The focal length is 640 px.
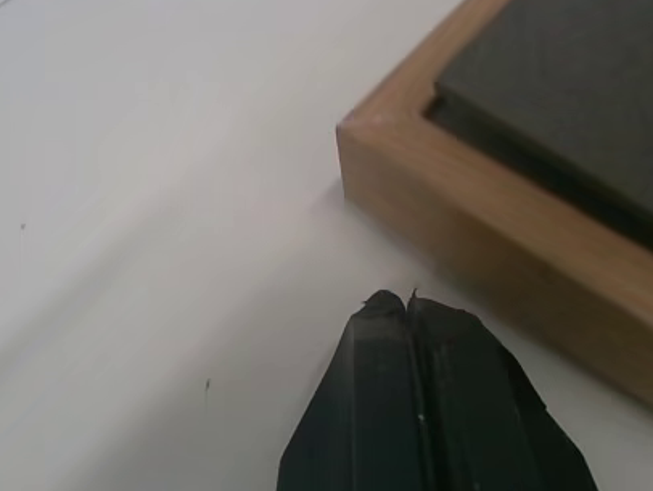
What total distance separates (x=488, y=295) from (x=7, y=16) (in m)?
0.124

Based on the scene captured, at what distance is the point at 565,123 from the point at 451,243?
0.024 m

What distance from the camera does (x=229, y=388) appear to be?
0.321ft

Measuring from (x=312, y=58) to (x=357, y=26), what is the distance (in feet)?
0.040

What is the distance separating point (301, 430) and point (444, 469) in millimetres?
18

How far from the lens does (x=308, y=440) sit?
0.219 feet

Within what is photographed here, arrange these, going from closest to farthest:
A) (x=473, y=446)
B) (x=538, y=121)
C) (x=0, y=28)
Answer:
(x=473, y=446) → (x=538, y=121) → (x=0, y=28)

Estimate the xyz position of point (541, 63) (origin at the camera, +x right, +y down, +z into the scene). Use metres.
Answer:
(0.031, -0.027, 0.092)

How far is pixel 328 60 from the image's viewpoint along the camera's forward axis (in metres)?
0.127

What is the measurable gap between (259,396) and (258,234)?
2.9 cm

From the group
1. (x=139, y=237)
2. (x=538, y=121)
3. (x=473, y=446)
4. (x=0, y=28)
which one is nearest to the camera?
(x=473, y=446)

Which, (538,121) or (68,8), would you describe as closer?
(538,121)

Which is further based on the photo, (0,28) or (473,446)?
(0,28)

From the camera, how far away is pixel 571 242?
0.081 meters

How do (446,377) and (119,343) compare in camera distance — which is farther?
(119,343)

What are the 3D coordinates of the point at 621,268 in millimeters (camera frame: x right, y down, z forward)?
(37, 3, 78)

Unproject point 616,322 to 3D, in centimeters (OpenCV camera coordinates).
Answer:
(3.7, 1.0, 7.9)

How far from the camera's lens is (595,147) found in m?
0.083

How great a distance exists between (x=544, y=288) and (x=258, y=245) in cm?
4.8

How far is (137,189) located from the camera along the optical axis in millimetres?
118

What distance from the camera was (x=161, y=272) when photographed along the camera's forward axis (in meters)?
0.109

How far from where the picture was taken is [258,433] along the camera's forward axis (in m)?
0.094

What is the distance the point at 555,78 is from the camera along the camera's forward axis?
90mm
